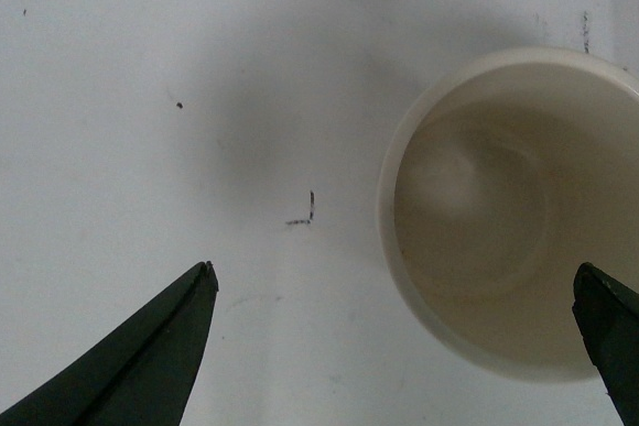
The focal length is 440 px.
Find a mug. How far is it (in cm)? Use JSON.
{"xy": [539, 213], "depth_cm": 19.8}
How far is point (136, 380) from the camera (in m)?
0.070
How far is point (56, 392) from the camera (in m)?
0.063
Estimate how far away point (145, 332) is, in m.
0.075
